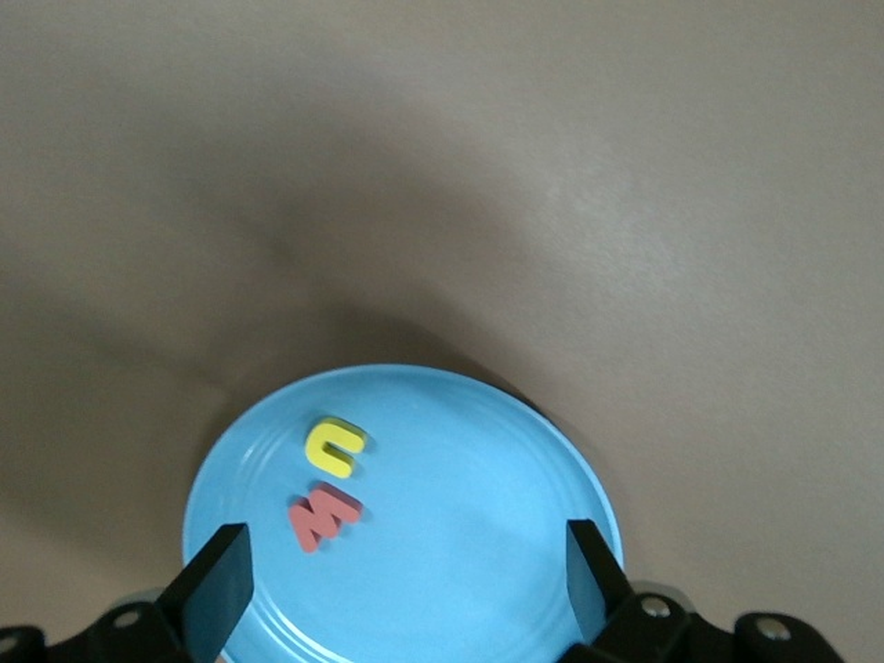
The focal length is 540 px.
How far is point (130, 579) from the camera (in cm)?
27.5
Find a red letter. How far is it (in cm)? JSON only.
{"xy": [323, 517], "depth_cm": 24.8}
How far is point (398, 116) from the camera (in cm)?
21.4
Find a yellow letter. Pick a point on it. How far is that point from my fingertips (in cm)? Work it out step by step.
Where the fingertips would meet: pixel (409, 528), depth ≈ 16.4 cm
Yellow letter: pixel (334, 446), depth ≈ 24.5 cm
Forward = object depth - fingertip depth = 24.5 - 16.4 = 8.1 cm
Right of the fingertips ≈ -4.0 cm
Down from the fingertips ≈ -0.8 cm
Total distance = √(forward² + right² + down²) = √(8.1² + (-4.0)² + (-0.8)²) = 9.1 cm
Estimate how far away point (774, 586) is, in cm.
25.0
